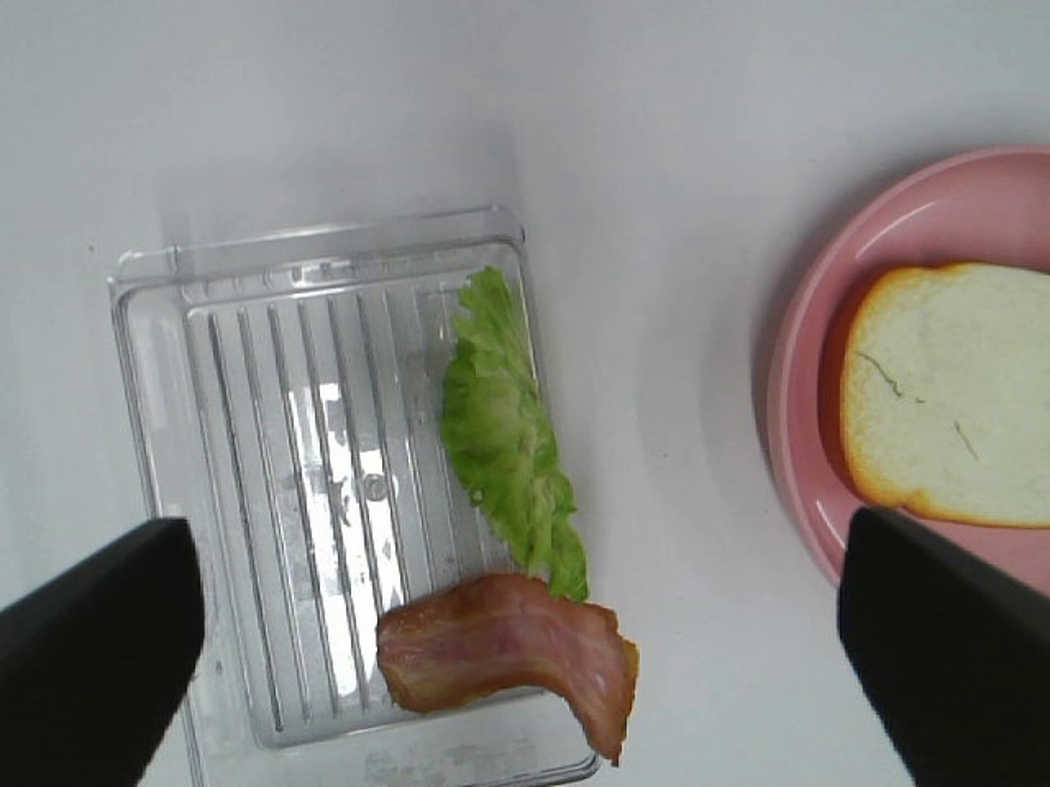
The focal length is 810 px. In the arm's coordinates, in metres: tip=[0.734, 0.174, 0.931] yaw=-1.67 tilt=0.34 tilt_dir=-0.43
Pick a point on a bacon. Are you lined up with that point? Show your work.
Bacon: pixel (489, 635)
Going straight down, the gripper lands at: (454, 416)
Offset right in the picture ≈ 0.014 m
Offset up in the picture ≈ -0.084 m
Picture right, in the arm's axes = (cos(yaw), sin(yaw)) = (cos(-1.67), sin(-1.67)) = (-0.099, -0.995)
Picture up, in the arm's axes = (-sin(yaw), cos(yaw)) = (0.995, -0.099)
Move = offset right × picture right + offset up × picture up = 0.014 × (-0.099, -0.995) + (-0.084) × (0.995, -0.099) = (-0.085, -0.006) m
Target = tip + move = (0.734, 0.174) + (-0.085, -0.006) = (0.649, 0.168) m
Length of the move = √((-0.085)² + (-0.006)²) = 0.085 m
Lined up (within 0.02 m)? 0.085 ≥ 0.02, so no
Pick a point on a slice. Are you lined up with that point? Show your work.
Slice: pixel (945, 359)
Going straight down, the gripper lands at: (454, 416)
Offset right in the picture ≈ 0.182 m
Offset up in the picture ≈ 0.026 m
Picture right, in the arm's axes = (cos(yaw), sin(yaw)) = (cos(-1.67), sin(-1.67)) = (-0.099, -0.995)
Picture up, in the arm's axes = (-sin(yaw), cos(yaw)) = (0.995, -0.099)
Move = offset right × picture right + offset up × picture up = 0.182 × (-0.099, -0.995) + 0.026 × (0.995, -0.099) = (0.008, -0.184) m
Target = tip + move = (0.734, 0.174) + (0.008, -0.184) = (0.742, -0.010) m
Length of the move = √(0.008² + (-0.184)²) = 0.184 m
Lined up (within 0.02 m)? 0.184 ≥ 0.02, so no
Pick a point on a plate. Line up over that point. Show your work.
Plate: pixel (975, 205)
Going straight down, the gripper lands at: (454, 416)
Offset right in the picture ≈ 0.205 m
Offset up in the picture ≈ 0.087 m
Picture right, in the arm's axes = (cos(yaw), sin(yaw)) = (cos(-1.67), sin(-1.67)) = (-0.099, -0.995)
Picture up, in the arm's axes = (-sin(yaw), cos(yaw)) = (0.995, -0.099)
Move = offset right × picture right + offset up × picture up = 0.205 × (-0.099, -0.995) + 0.087 × (0.995, -0.099) = (0.066, -0.213) m
Target = tip + move = (0.734, 0.174) + (0.066, -0.213) = (0.800, -0.039) m
Length of the move = √(0.066² + (-0.213)²) = 0.223 m
Lined up before the move (within 0.02 m)? 0.223 ≥ 0.02, so no
